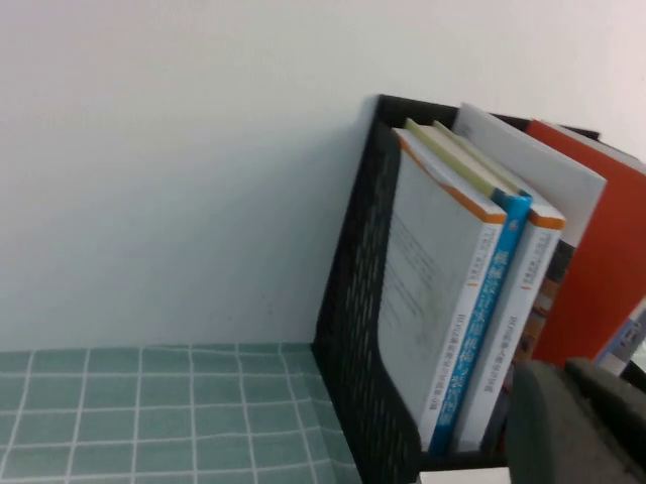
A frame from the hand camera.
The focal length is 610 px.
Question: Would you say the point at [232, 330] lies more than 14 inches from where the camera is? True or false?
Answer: true

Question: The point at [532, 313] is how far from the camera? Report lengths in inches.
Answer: around 17.3 inches

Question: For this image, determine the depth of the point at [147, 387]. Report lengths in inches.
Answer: around 23.3 inches

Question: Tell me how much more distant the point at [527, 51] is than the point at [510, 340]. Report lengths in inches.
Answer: around 6.6 inches

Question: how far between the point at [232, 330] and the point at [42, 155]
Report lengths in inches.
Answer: around 10.2 inches

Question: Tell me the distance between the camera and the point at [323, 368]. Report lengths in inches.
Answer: around 25.7 inches

